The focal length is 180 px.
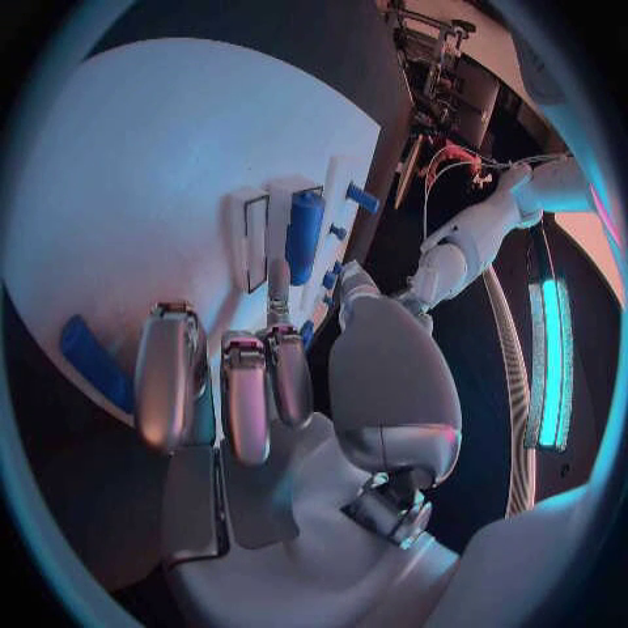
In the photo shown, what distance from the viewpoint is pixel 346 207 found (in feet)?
0.757

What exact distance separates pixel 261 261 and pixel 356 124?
174 millimetres

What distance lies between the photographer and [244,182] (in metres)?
0.088

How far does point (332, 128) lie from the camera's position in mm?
128

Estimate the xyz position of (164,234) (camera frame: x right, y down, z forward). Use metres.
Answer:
(-0.068, -0.029, 0.062)

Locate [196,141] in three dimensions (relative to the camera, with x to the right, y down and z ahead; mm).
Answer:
(-50, -60, 54)

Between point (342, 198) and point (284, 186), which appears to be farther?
point (342, 198)

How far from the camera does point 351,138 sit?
160 millimetres

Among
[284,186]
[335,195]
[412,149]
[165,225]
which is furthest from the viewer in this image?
[412,149]

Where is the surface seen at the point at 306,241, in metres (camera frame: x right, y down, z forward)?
(-0.002, -0.042, 0.125)

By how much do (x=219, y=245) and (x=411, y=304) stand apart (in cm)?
35.4

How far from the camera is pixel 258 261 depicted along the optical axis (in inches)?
4.63

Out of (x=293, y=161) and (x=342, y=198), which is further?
(x=342, y=198)

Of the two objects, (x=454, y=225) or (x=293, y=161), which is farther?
(x=454, y=225)

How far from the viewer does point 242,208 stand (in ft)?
0.282

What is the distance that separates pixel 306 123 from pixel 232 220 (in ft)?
0.267

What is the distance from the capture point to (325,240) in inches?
8.60

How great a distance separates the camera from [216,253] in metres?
0.096

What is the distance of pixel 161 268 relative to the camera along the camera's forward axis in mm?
67

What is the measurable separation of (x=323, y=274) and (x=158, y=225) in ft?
0.796

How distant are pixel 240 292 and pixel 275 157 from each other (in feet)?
0.274

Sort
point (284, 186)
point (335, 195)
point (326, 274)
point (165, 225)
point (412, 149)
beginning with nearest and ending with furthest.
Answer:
point (165, 225), point (284, 186), point (335, 195), point (326, 274), point (412, 149)
